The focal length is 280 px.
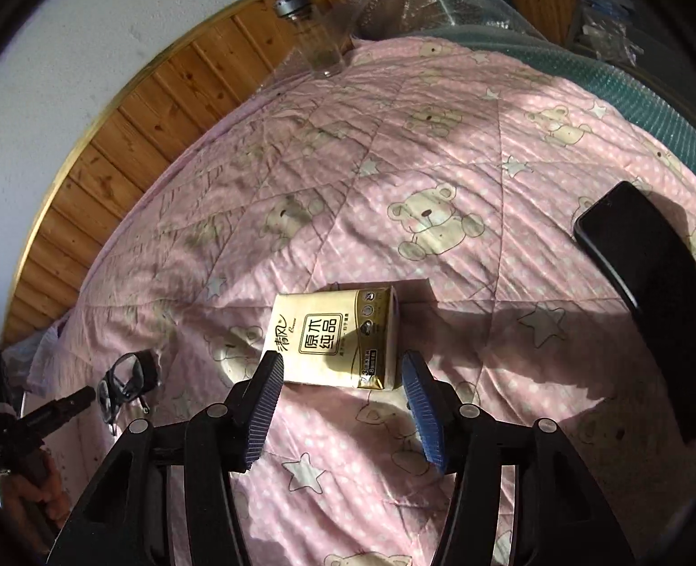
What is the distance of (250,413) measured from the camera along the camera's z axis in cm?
7.3

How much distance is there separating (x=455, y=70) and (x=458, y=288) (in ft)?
1.024

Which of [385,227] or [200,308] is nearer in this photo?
[385,227]

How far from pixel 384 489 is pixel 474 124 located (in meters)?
0.279

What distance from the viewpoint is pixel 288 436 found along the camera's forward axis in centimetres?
14.8

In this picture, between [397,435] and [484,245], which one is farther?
[484,245]

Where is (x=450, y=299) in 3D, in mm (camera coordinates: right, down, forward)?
(58, 9, 149)

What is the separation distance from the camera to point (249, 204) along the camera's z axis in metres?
0.276

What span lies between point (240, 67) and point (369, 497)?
0.632 metres

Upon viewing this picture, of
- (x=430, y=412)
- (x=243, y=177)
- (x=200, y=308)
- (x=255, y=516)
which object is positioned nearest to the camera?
(x=430, y=412)

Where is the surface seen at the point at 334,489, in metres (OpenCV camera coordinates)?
(-0.006, 0.113, 0.123)

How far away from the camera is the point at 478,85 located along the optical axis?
232mm

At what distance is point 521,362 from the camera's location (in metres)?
0.118

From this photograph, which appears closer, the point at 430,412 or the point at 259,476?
the point at 430,412

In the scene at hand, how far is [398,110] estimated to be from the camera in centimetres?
25.7

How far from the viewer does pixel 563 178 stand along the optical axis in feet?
0.489

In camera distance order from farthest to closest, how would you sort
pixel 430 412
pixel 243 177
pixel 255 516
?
1. pixel 243 177
2. pixel 255 516
3. pixel 430 412

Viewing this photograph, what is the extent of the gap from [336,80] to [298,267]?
1.207 feet

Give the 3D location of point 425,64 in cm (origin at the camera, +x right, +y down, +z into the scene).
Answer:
(11.6, -31.8, 30.1)

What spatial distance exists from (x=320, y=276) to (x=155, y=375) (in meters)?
0.199

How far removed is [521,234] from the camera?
148 millimetres

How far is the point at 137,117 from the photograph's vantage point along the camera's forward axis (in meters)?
0.347

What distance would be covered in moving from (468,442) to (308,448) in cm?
10.9
